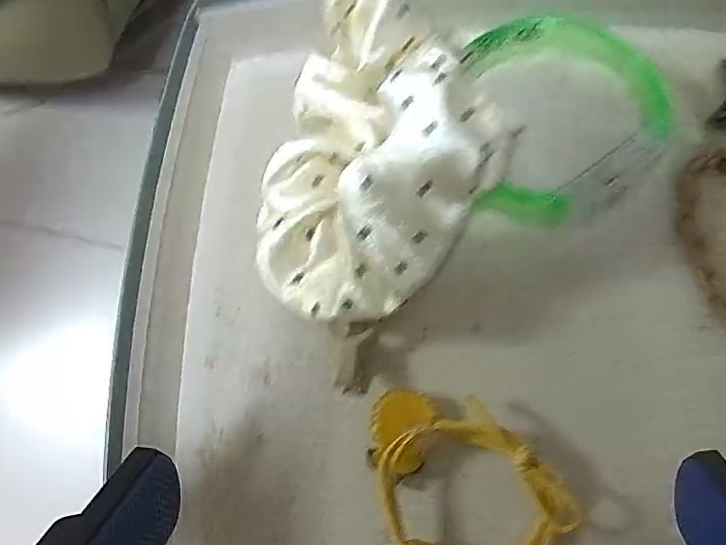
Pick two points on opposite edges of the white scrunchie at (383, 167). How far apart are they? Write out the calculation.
True size ≈ 8.5 cm
Opposite edges: (335, 319), (433, 25)
Size in pixels = √((433 - 335)² + (319 - 25)²) = 310 px
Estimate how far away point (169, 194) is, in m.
0.181
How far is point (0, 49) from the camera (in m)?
0.746
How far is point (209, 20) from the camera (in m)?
0.195
